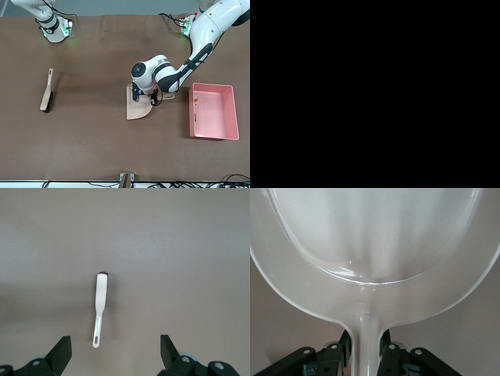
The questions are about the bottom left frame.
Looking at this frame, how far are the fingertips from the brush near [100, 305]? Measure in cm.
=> 43.1 centimeters
